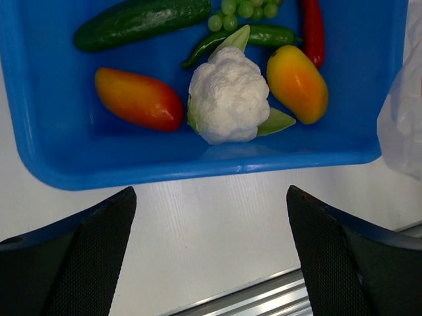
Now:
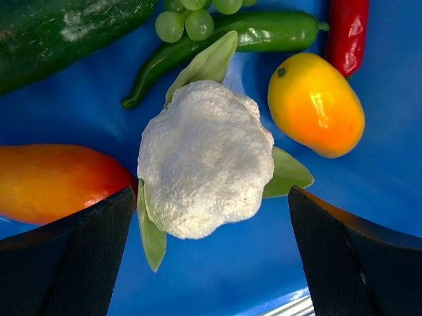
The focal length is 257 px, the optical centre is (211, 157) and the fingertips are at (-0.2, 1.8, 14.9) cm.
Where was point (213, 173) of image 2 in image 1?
[233, 85]
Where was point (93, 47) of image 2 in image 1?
[177, 25]
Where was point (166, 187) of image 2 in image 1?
[205, 93]
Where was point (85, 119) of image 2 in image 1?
[159, 70]
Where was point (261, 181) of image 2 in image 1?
[260, 96]
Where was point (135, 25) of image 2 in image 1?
[198, 18]
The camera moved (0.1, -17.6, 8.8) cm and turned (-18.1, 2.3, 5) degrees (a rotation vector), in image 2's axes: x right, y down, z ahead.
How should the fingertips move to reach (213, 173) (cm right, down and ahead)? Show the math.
In image 1: (233, 85)
Lens distortion: small
With the camera's turn undone = (233, 85) rotated by (18.1, -2.3, -5) degrees = (214, -16)
Shift in y = -16 - 173 = -189 px
Pixels from centre = -16 - 157 = -173 px
Depth = (focal length × move down - pixels from centre × move ahead) / shift = (257 × (-17.6) - (-173) × 8.8) / (-189) = (-4523.2 - (-1522.4)) / (-189) = -3000.8 / (-189) = 15.9 cm
Right of the camera = (x - centre x) × depth / focal length = (213 - 211) × 15.9 / 257 = 0.1 cm
Down from the camera = (y - centre y) × depth / focal length = (173 - 157) × 15.9 / 257 = 1.0 cm
From the fingertips = (right, down, depth) - fingertips = (0.1, 1.0, 15.9) - (-0.2, 1.8, 14.9) = (0.3, -0.8, 1.0) cm
Between the fingers? maybe
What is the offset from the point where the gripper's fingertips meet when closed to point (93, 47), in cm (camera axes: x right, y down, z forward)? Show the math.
In image 1: (177, 25)
Lens distortion: small
With the camera's turn undone = (177, 25) rotated by (18.1, -2.3, -5) degrees = (137, -99)
Shift in y = -99 - 47 = -146 px
Pixels from centre = -99 - 157 = -256 px
Depth = (focal length × move down - pixels from centre × move ahead) / shift = (257 × (-17.6) - (-256) × 8.8) / (-146) = (-4523.2 - (-2252.8)) / (-146) = -2270.4 / (-146) = 15.6 cm
Right of the camera = (x - centre x) × depth / focal length = (93 - 211) × 15.6 / 257 = -7.2 cm
Down from the camera = (y - centre y) × depth / focal length = (47 - 157) × 15.6 / 257 = -6.7 cm
From the fingertips = (right, down, depth) - fingertips = (-7.2, -6.7, 15.6) - (-0.2, 1.8, 14.9) = (-7.0, -8.5, 0.7) cm
Between the fingers? no
